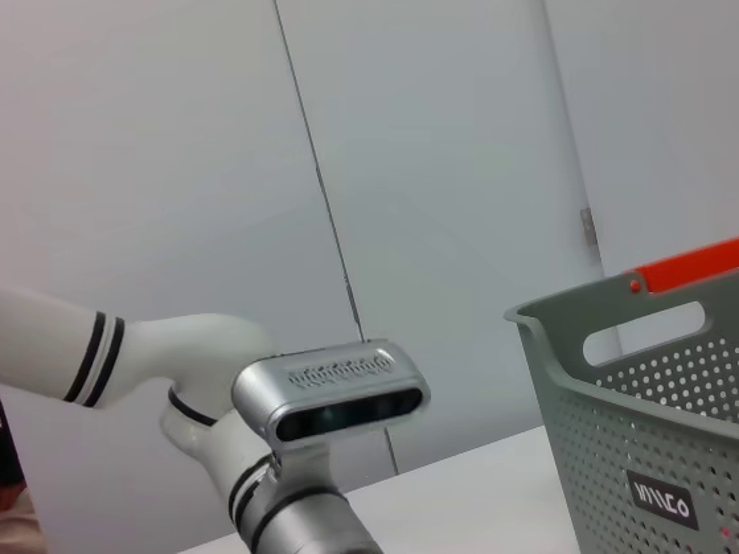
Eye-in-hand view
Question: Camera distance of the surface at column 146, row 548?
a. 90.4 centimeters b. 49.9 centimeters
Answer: a. 90.4 centimeters

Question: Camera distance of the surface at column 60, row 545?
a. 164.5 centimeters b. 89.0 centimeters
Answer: b. 89.0 centimeters

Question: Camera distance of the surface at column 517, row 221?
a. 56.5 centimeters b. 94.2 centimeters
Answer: b. 94.2 centimeters

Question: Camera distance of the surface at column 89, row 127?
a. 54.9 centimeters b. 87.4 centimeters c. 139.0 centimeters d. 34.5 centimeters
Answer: b. 87.4 centimeters

